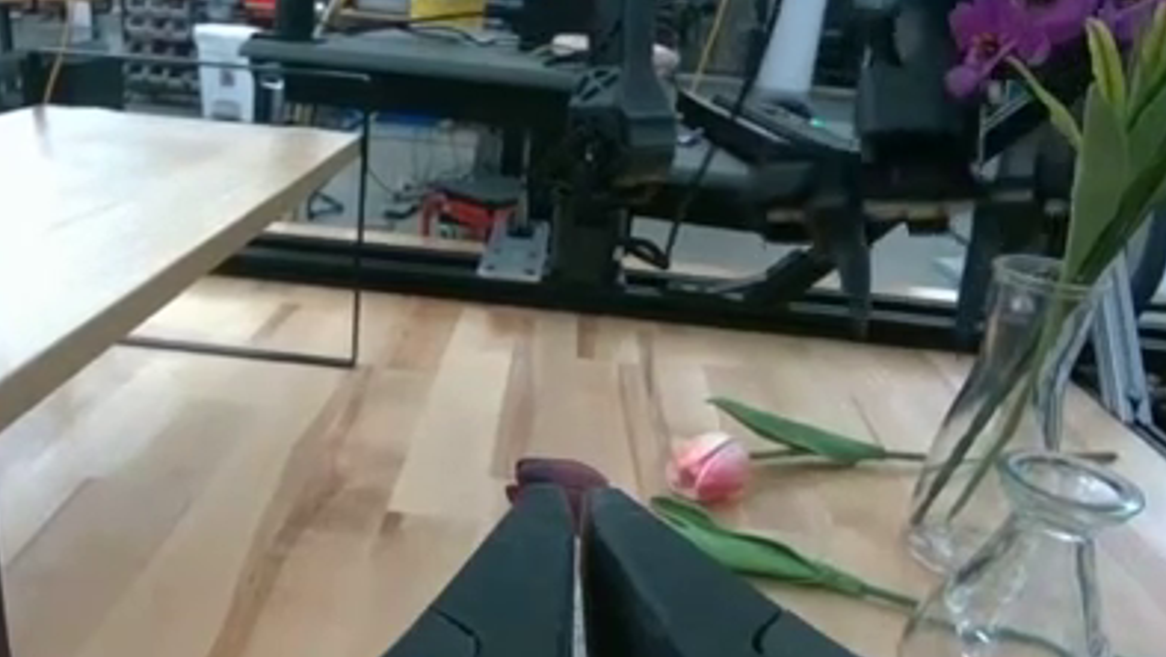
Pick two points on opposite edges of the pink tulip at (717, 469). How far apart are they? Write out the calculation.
Physical size ≈ 4.0 cm
Endpoints: (670, 469), (750, 469)
Size in pixels = 750 − 670 = 80 px
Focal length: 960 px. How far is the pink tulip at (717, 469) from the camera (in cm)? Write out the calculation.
Depth = focal length × physical size / size in pixels = 960 × 4.0 / 80 = 48.0 cm
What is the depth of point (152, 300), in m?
0.297
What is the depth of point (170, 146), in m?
0.493
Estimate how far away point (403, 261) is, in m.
0.774
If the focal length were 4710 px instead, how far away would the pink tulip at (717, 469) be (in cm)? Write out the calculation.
Depth = focal length × physical size / size in pixels = 4710 × 4.0 / 80 = 235.5 cm
